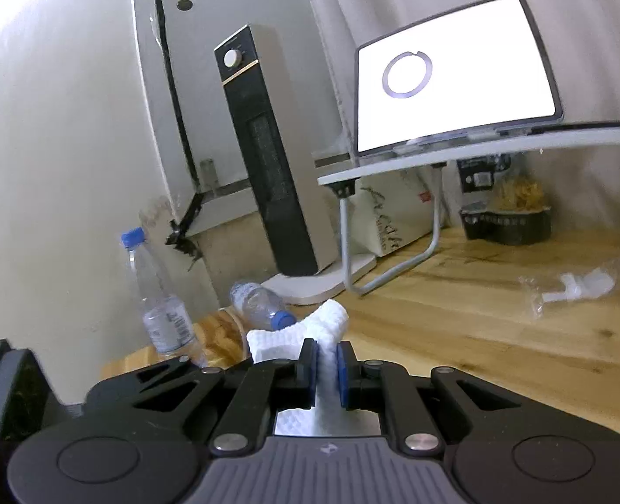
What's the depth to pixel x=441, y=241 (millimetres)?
696 millimetres
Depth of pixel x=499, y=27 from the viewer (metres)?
0.232 metres
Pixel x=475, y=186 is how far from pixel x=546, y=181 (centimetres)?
15.2 centimetres
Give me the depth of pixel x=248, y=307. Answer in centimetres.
51.4 centimetres
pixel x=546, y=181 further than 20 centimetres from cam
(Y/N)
Y
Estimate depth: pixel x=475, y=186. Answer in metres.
0.594 metres
